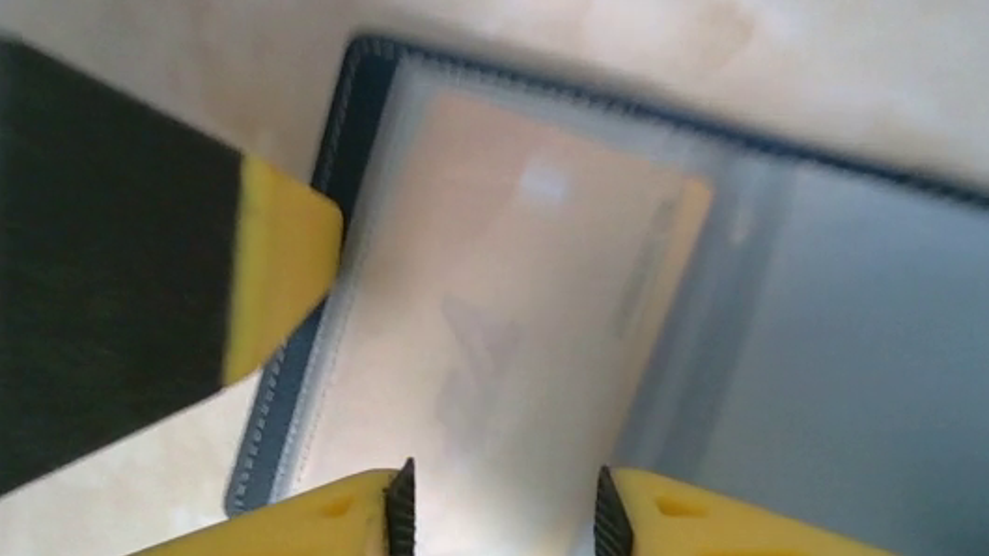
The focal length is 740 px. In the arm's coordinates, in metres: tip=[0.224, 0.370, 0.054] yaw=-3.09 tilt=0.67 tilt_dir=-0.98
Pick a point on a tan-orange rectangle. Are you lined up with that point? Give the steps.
Tan-orange rectangle: at (538, 277)
Where the gripper would land, going straight down: (590, 447)
Gap right in the picture ≈ -0.009 m
Gap up in the picture ≈ 0.031 m
Picture right, in the arm's axes = (cos(yaw), sin(yaw)) = (cos(-3.09), sin(-3.09)) = (-0.999, -0.052)
Picture up, in the arm's axes = (-sin(yaw), cos(yaw)) = (0.052, -0.999)
Move = gap right · picture right + gap up · picture up = -0.009 · (-0.999, -0.052) + 0.031 · (0.052, -0.999) = (0.011, -0.031) m
Goal = tip + move = (0.224, 0.370) + (0.011, -0.031) = (0.235, 0.339) m
Distance to move = √(0.011² + (-0.031)²) = 0.033 m
Lined up (within 0.02 m)? 0.033 ≥ 0.02, so no
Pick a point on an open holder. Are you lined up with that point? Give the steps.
Open holder: at (948, 333)
Where the gripper would land, going straight down: (590, 447)
Gap right in the picture ≈ 0.057 m
Gap up in the picture ≈ 0.020 m
Picture right, in the arm's axes = (cos(yaw), sin(yaw)) = (cos(-3.09), sin(-3.09)) = (-0.999, -0.052)
Picture up, in the arm's axes = (-sin(yaw), cos(yaw)) = (0.052, -0.999)
Move = gap right · picture right + gap up · picture up = 0.057 · (-0.999, -0.052) + 0.020 · (0.052, -0.999) = (-0.056, -0.023) m
Goal = tip + move = (0.224, 0.370) + (-0.056, -0.023) = (0.168, 0.347) m
Distance to move = √((-0.056)² + (-0.023)²) = 0.061 m
Lined up (within 0.02 m)? 0.061 ≥ 0.02, so no
